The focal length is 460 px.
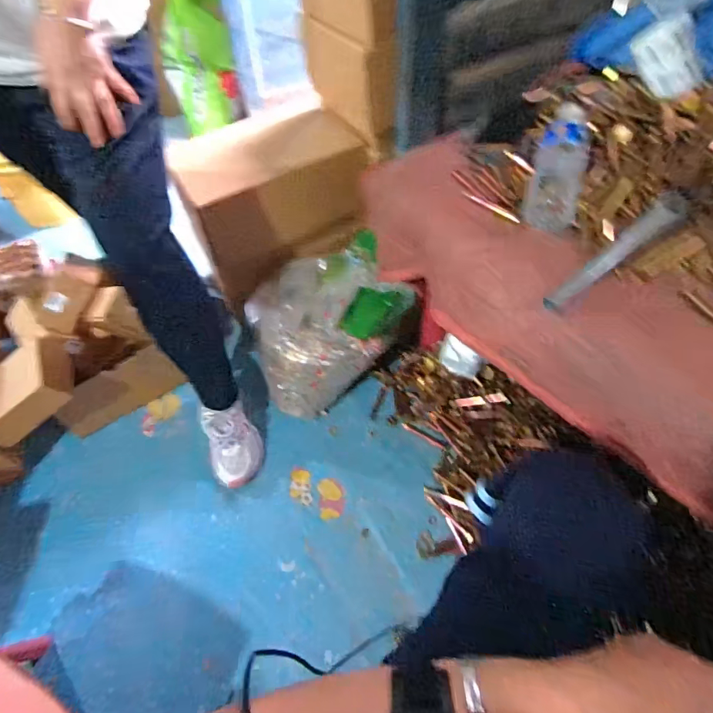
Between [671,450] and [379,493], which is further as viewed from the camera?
[379,493]

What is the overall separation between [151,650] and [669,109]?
115.7 cm

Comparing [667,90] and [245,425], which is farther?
[245,425]

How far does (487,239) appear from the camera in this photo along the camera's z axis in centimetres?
62.9

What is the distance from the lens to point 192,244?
3.780ft

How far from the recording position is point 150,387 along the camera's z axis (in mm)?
1023

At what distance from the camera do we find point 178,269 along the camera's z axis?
758 millimetres

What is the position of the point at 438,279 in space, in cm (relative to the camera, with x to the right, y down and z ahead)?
(11.9, -11.9, 68.4)

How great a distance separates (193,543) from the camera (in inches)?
35.14

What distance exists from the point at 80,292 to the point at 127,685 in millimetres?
735

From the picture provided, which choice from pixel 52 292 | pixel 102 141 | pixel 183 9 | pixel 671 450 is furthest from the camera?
pixel 183 9

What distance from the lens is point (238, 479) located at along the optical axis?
919mm

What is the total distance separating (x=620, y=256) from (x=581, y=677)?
0.46 metres

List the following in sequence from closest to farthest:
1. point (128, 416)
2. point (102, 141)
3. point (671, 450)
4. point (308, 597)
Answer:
point (671, 450)
point (102, 141)
point (308, 597)
point (128, 416)

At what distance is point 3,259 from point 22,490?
64.9cm

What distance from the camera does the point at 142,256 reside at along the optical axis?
0.71m

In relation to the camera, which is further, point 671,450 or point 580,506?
point 580,506

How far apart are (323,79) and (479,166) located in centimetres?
45.1

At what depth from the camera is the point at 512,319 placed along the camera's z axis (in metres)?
0.61

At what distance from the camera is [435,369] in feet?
3.28

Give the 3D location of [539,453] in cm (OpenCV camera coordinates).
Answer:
(33.6, 17.6, 89.2)

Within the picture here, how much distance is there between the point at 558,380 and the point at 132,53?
0.72m

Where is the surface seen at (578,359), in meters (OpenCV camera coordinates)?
(0.268, 0.001, 0.577)
